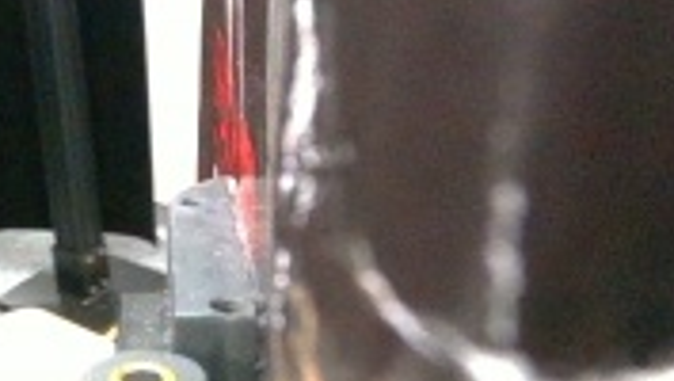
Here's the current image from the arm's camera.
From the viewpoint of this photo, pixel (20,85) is 164 cm away.
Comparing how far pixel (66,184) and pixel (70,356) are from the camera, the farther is pixel (66,184).
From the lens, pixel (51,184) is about 170 cm away.
